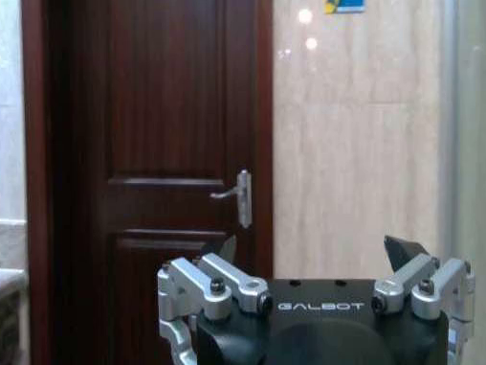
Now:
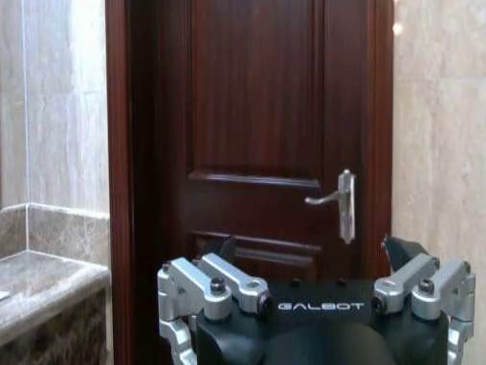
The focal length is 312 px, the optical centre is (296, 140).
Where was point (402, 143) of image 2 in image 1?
[280, 149]
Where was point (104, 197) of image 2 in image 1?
[19, 205]
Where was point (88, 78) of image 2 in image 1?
[0, 92]
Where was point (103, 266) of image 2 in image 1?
[18, 270]
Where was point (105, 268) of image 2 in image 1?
[20, 272]
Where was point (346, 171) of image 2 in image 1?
[244, 171]
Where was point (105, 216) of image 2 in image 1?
[20, 223]
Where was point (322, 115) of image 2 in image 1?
[225, 128]
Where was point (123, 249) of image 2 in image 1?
[41, 251]
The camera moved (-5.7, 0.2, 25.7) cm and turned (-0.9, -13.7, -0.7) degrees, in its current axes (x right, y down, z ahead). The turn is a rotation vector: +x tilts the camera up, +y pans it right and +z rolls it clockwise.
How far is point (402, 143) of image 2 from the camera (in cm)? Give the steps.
Match in image 1: (280, 149)
Lens distortion: small
Corrected for the turn = (280, 149) rotated by (0.9, 13.7, 0.7) degrees = (355, 144)
Disparity in x = 355 - 402 = -47 px
Pixels from centre = 355 - 296 = 59 px
Depth = (focal length * move right - pixels from centre * move ahead) / disparity = (312 * (-5.7) - 59 * 25.7) / (-47) = (-1778.4 - 1516.3) / (-47) = -3294.7 / (-47) = 70.1 cm
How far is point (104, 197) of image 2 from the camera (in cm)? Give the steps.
Match in image 1: (19, 205)
Lens distortion: small, but non-square pixels can throw off triangulation
Depth: about 97.3 cm
